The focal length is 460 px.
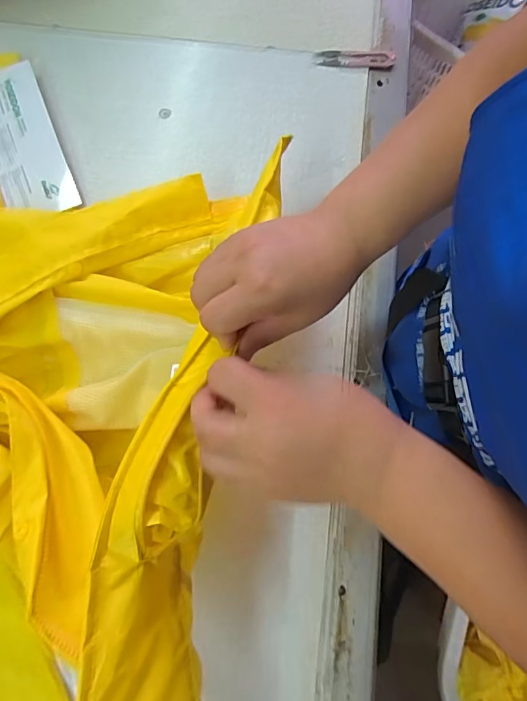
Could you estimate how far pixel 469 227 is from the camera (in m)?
0.209

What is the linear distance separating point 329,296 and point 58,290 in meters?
0.276

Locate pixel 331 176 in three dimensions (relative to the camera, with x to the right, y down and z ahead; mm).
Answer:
(80, -210, 515)

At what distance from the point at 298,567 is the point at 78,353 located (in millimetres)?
286

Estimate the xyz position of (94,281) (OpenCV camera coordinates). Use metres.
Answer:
(-0.156, -0.069, 0.424)

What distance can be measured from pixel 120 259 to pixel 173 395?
18.3 cm

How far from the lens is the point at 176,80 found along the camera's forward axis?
53.4 cm

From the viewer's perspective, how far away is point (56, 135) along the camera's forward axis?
52.4cm

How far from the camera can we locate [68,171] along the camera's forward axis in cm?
51.6

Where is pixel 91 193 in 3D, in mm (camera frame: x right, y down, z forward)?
(-202, -189, 520)

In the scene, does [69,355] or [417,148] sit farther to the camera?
[69,355]

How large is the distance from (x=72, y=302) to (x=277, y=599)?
334 millimetres

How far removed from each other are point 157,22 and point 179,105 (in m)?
0.146

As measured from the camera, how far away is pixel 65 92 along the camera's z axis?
540 mm

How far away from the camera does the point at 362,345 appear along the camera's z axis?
0.496m

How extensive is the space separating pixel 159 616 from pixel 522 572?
0.220 m

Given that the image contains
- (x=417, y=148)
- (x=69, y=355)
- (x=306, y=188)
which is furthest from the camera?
(x=306, y=188)

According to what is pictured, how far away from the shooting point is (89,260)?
0.427 metres

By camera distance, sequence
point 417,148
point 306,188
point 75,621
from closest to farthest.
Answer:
point 417,148
point 75,621
point 306,188

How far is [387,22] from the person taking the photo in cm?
55.7

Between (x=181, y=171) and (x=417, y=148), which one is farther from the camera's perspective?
(x=181, y=171)

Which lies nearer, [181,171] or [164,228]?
[164,228]

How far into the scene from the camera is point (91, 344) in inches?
17.26
